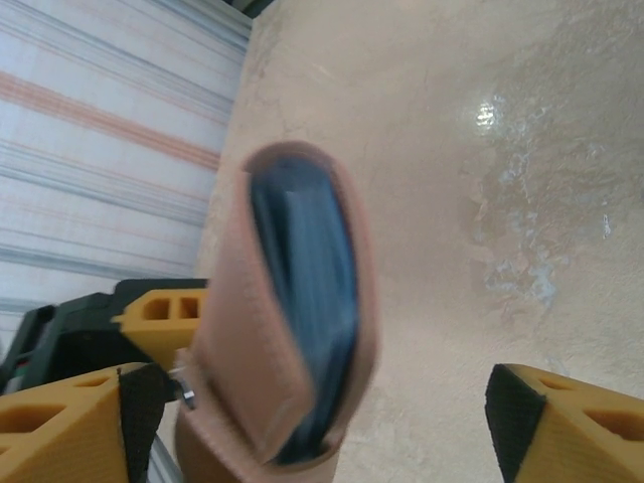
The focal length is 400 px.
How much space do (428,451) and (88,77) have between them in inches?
26.14

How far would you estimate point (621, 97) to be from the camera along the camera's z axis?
206 millimetres

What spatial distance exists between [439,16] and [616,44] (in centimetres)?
15.2

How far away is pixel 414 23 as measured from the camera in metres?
0.351

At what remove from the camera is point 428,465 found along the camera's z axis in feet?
0.806

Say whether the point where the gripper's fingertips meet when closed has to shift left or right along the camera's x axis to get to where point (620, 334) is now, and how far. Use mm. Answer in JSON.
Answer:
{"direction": "right", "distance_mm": 140}

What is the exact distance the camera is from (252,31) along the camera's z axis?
0.690m

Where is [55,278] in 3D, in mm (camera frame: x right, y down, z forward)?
(-394, 58, 587)

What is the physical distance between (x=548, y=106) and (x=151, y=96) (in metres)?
0.609

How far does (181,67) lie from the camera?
0.675 metres

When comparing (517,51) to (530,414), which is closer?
(530,414)

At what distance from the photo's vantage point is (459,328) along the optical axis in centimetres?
25.0

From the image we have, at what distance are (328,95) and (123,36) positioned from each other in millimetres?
401

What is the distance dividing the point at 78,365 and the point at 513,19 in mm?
322

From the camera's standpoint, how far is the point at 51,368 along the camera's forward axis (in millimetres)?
131

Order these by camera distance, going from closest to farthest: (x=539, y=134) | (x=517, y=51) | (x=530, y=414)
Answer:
(x=530, y=414)
(x=539, y=134)
(x=517, y=51)

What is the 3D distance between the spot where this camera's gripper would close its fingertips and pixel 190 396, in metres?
0.037

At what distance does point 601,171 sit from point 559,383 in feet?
0.570

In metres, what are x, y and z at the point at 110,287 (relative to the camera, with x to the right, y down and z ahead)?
(-0.335, 0.077, 0.631)

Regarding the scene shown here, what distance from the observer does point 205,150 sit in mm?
709

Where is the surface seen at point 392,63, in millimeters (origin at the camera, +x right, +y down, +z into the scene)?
(67, -160, 361)

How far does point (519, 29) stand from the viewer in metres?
0.264

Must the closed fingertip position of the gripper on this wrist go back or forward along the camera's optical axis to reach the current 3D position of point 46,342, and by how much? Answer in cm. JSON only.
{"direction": "forward", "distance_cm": 4.6}

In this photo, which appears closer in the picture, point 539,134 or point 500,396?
point 500,396

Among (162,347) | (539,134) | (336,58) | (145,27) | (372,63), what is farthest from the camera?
(145,27)

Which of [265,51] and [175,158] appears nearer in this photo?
[265,51]

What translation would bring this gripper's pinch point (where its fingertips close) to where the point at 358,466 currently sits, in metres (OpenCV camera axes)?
(0.028, 0.133, 0.195)
